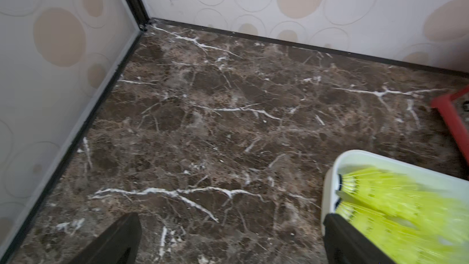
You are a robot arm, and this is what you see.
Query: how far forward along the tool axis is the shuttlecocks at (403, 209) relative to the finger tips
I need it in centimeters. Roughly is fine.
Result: 14
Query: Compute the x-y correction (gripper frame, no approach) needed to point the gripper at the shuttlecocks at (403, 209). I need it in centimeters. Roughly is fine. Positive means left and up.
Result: [-27, -17]
